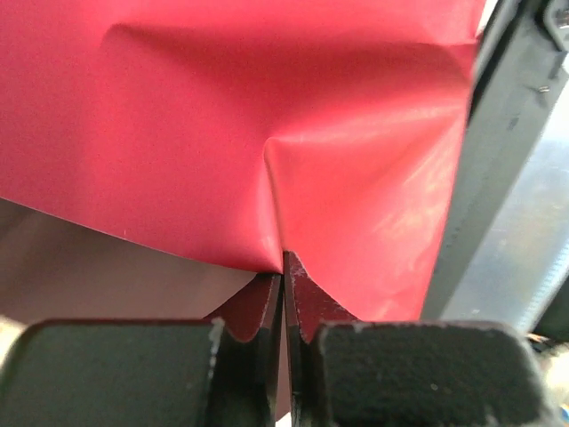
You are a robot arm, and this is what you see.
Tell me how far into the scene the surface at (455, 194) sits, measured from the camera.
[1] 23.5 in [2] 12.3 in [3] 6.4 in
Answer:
2
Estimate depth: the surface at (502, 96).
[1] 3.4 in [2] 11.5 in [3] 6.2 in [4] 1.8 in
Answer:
2
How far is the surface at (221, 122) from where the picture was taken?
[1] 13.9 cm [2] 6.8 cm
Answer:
1
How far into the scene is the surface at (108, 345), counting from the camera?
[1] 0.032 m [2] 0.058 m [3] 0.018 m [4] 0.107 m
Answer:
1
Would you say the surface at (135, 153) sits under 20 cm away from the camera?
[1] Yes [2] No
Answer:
1
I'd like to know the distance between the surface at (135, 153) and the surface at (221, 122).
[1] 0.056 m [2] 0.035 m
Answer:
2
